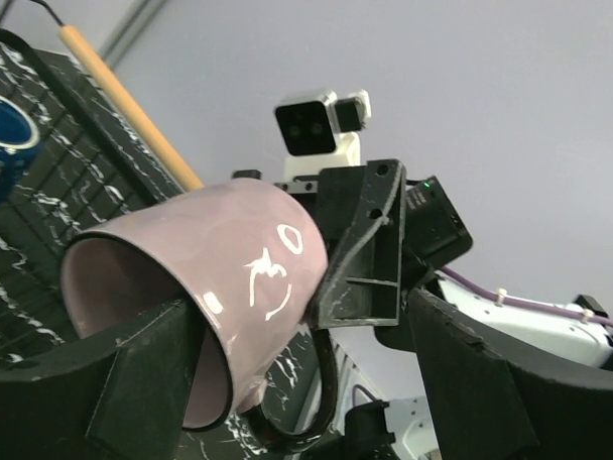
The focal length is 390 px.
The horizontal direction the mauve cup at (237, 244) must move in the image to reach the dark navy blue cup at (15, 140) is left.
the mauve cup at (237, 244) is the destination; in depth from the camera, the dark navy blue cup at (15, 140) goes closer
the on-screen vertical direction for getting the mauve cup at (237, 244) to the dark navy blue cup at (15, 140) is up
